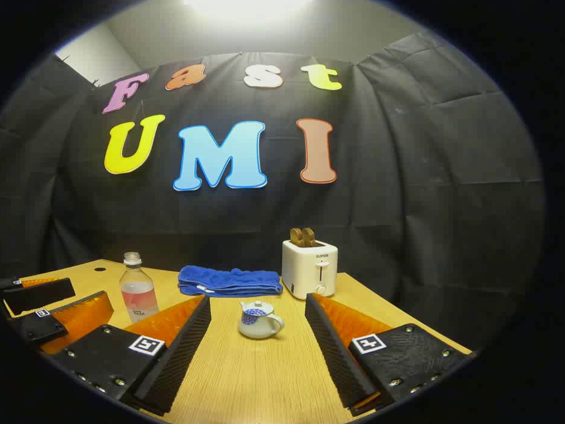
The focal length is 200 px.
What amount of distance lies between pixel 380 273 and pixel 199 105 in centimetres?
110.8

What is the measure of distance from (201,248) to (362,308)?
22.75 inches

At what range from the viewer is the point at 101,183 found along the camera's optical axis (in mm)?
537

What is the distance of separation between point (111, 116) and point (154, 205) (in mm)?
621

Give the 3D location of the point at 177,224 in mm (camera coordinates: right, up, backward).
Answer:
(-388, -53, -629)

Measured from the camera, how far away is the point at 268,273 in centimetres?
64.9

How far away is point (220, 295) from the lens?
481 millimetres

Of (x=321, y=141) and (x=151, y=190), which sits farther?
(x=321, y=141)

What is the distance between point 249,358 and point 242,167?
64.9cm

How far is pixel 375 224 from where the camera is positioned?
699 mm

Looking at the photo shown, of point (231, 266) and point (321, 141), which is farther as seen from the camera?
point (321, 141)

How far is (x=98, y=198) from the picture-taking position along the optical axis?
53.1cm

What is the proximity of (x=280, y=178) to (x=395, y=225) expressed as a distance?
0.490 m

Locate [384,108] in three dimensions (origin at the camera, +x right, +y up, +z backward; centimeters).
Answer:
(52.3, 56.6, -71.3)

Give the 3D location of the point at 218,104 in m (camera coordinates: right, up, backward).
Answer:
(-0.264, 0.545, -0.689)

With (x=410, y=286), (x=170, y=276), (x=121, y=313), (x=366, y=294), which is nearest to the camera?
(x=121, y=313)

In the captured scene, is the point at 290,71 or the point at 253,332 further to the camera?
the point at 290,71

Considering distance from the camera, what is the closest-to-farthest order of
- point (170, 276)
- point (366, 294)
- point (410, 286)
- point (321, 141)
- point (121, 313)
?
point (121, 313), point (366, 294), point (410, 286), point (170, 276), point (321, 141)

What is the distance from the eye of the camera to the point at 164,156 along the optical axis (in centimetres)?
62.4

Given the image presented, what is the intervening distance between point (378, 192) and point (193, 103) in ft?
3.000

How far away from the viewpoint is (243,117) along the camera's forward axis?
698mm

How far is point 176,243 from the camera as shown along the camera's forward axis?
2.074 feet

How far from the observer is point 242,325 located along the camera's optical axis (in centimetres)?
29.9
